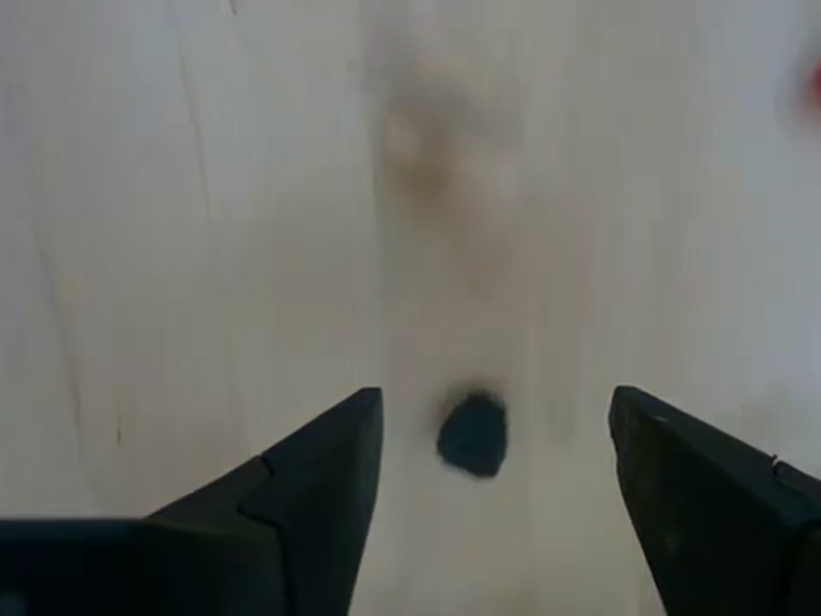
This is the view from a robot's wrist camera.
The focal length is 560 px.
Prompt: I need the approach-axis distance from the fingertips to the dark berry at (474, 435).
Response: 6.1 centimeters

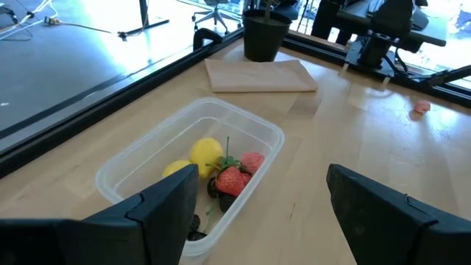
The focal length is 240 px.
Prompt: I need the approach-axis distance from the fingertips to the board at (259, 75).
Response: 43.8 centimeters

